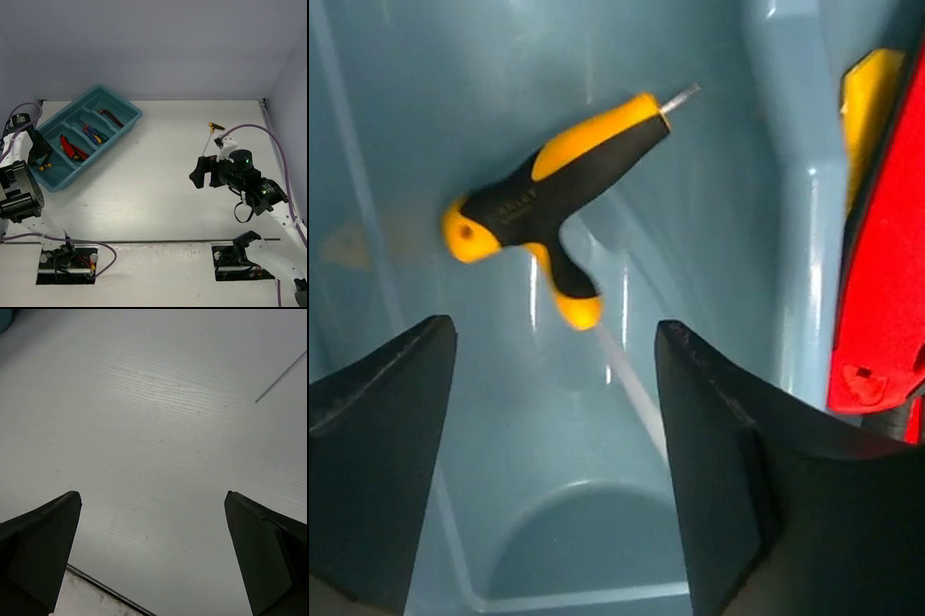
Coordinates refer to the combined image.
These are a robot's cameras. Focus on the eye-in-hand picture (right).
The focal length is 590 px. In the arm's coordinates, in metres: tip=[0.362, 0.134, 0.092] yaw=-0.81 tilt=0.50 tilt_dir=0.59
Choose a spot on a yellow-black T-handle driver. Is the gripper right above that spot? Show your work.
Yellow-black T-handle driver: pixel (552, 202)
Going straight down, the gripper lands at: (548, 277)
Error right in the image ≈ 0.001 m
Error up in the image ≈ 0.023 m
Image right, in the arm's axes = (cos(yaw), sin(yaw)) = (cos(-0.81), sin(-0.81)) = (0.689, -0.724)
Image up, in the arm's axes = (-sin(yaw), cos(yaw)) = (0.724, 0.689)
Move = error right * image right + error up * image up = 0.001 * (0.689, -0.724) + 0.023 * (0.724, 0.689) = (0.017, 0.015) m
Target = tip + move = (0.362, 0.134) + (0.017, 0.015) = (0.379, 0.149) m
Length of the move = sqrt(0.017^2 + 0.015^2) = 0.023 m
Lined up (within 0.02 m)? 0.023 >= 0.02, so no
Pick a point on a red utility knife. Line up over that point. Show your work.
Red utility knife: pixel (921, 179)
Going straight down, the gripper lands at: (548, 277)
Error right in the image ≈ 0.108 m
Error up in the image ≈ 0.031 m
Image right, in the arm's axes = (cos(yaw), sin(yaw)) = (cos(-0.81), sin(-0.81)) = (0.689, -0.724)
Image up, in the arm's axes = (-sin(yaw), cos(yaw)) = (0.724, 0.689)
Move = error right * image right + error up * image up = 0.108 * (0.689, -0.724) + 0.031 * (0.724, 0.689) = (0.097, -0.057) m
Target = tip + move = (0.362, 0.134) + (0.097, -0.057) = (0.459, 0.077) m
Length of the move = sqrt(0.097^2 + (-0.057)^2) = 0.113 m
Lined up to begin with (within 0.02 m)? 0.113 >= 0.02, so no
